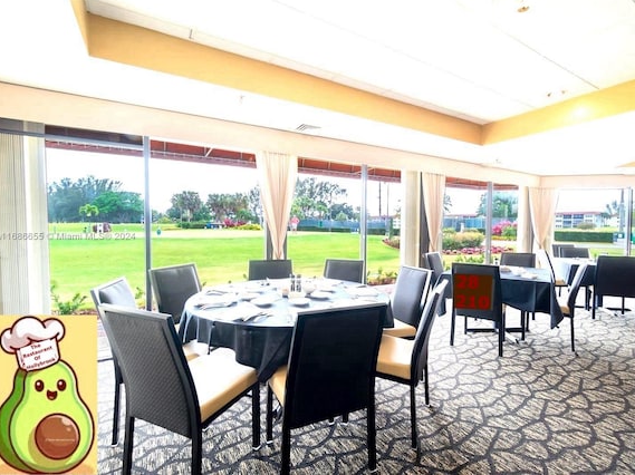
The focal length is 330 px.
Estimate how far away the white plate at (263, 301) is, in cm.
248.0
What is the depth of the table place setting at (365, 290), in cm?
286.3
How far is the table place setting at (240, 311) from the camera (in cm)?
214.1
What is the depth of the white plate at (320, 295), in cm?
268.5
